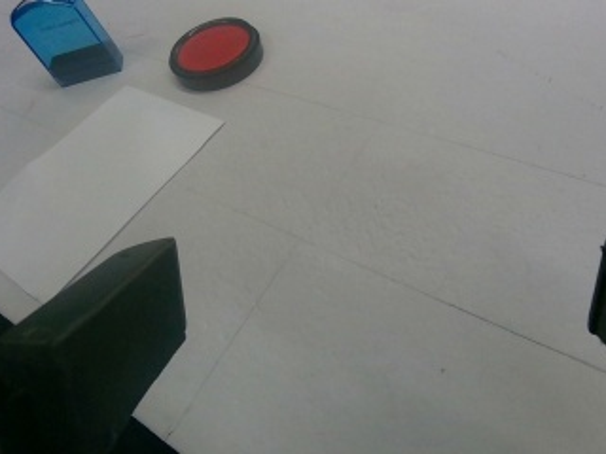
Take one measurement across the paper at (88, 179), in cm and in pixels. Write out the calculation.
Physical span ≈ 14.6 cm
Edges: (0, 268), (167, 101)
Apparent span = √((167 - 0)² + (268 - 101)²) = 236 px
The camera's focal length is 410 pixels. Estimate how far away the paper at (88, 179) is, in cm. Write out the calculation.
Distance from the camera = focal length × physical span / apparent span = 410 × 14.6 / 236 = 25.4 cm
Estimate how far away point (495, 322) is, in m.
0.18
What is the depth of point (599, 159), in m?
0.21
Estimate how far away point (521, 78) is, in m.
0.26
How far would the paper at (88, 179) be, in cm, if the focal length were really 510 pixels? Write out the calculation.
Distance from the camera = focal length × physical span / apparent span = 510 × 14.6 / 236 = 31.6 cm
